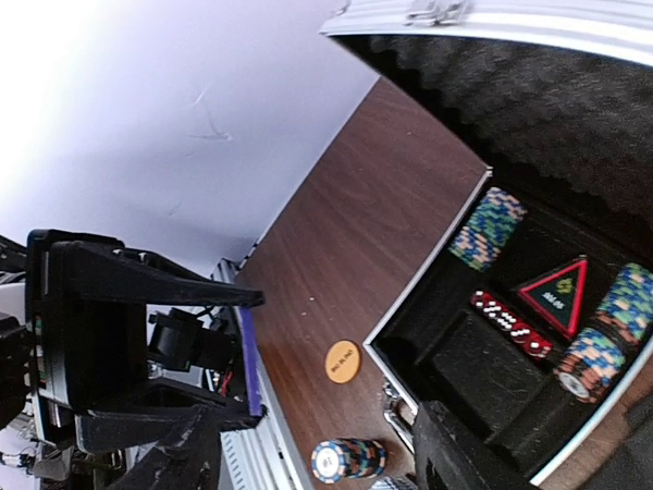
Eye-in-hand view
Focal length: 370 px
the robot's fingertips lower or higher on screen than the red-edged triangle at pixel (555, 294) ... lower
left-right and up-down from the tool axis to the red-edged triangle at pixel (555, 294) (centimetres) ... right by 19.0 and down by 5.8
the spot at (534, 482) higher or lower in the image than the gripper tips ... lower
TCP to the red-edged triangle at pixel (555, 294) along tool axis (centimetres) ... 13.9
